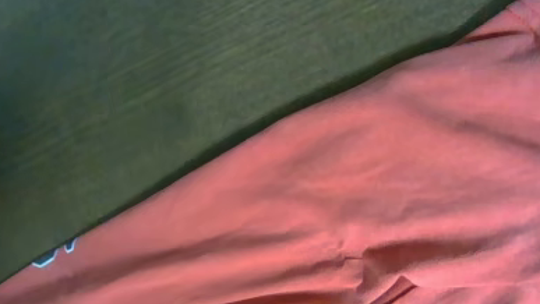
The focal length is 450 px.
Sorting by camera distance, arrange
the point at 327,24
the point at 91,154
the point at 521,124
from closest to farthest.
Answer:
1. the point at 521,124
2. the point at 327,24
3. the point at 91,154

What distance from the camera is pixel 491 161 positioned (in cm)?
24.4

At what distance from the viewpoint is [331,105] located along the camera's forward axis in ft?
0.871

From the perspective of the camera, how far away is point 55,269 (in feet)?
1.107

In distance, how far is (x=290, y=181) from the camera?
28.1 centimetres

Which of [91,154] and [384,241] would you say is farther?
[91,154]

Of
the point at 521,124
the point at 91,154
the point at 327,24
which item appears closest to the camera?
the point at 521,124

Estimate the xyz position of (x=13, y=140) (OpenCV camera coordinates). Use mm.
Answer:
(-195, -9, 349)

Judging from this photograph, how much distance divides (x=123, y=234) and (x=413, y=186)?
7.88 inches

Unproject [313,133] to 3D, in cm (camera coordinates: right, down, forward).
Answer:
(2.6, -1.1, 27.0)

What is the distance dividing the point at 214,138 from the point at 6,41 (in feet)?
0.602

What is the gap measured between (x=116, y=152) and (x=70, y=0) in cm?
11.2

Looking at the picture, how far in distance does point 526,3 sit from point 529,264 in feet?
0.450

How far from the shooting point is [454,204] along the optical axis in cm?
25.1

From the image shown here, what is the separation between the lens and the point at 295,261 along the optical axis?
0.923 ft

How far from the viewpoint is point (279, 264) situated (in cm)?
28.4

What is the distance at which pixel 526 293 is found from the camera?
0.786ft

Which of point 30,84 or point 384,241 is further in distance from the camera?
point 30,84

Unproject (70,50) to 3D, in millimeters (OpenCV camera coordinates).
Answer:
(-141, -71, 330)

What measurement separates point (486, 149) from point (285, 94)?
12.0cm

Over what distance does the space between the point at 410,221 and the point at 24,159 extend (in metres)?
0.284

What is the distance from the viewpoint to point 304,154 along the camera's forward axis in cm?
27.7
